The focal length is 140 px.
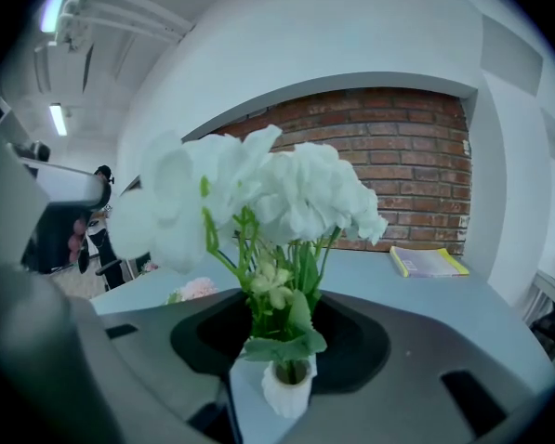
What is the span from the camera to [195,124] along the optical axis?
0.648m

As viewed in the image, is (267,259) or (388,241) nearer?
(267,259)

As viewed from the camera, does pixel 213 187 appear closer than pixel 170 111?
Yes

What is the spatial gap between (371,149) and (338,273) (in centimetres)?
48.0

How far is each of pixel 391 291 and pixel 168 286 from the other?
0.662m

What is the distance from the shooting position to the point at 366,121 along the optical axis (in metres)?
0.422

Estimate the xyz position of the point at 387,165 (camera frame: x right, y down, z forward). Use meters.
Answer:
(0.418, -0.216, 0.430)

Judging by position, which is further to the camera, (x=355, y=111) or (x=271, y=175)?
(x=355, y=111)

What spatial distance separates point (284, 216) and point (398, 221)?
0.607m

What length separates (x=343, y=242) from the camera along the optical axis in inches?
22.41

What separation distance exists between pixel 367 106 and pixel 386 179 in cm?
31.0

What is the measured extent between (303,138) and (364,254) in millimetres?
554

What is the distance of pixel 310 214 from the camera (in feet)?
0.230

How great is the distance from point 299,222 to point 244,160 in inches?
1.67

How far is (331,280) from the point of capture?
0.382m

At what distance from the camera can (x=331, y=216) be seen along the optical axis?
7.1 centimetres

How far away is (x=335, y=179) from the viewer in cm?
6.8

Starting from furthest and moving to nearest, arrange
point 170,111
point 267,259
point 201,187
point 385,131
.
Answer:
point 170,111
point 385,131
point 267,259
point 201,187

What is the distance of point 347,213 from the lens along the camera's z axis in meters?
0.070

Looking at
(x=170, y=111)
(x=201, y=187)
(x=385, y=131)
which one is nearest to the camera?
(x=201, y=187)

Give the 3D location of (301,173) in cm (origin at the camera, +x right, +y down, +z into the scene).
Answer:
(1.2, -2.4, 6.7)

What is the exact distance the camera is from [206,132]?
72.4 cm

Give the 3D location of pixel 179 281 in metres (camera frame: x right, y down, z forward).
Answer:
(-0.332, 0.203, 0.403)
